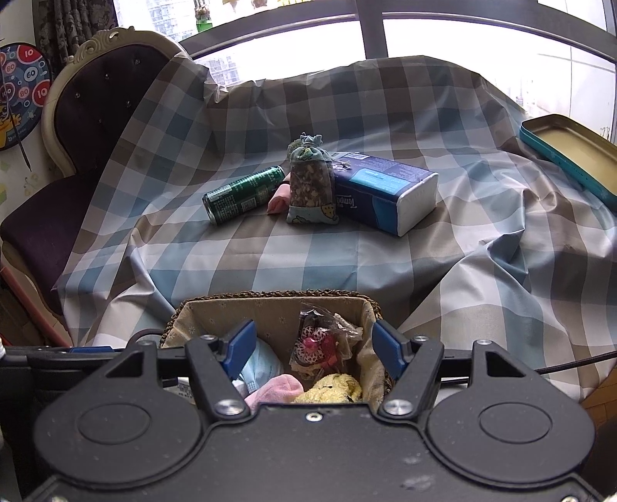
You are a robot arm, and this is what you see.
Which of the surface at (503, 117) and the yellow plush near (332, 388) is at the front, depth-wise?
The yellow plush near (332, 388).
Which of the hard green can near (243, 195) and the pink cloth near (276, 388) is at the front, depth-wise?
The pink cloth.
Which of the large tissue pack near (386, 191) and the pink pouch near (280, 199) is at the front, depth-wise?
The large tissue pack.
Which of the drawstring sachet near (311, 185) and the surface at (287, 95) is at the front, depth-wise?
The drawstring sachet near (311, 185).
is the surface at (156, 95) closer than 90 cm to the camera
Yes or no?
Yes.
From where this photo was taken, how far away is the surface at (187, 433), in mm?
About 45 mm.
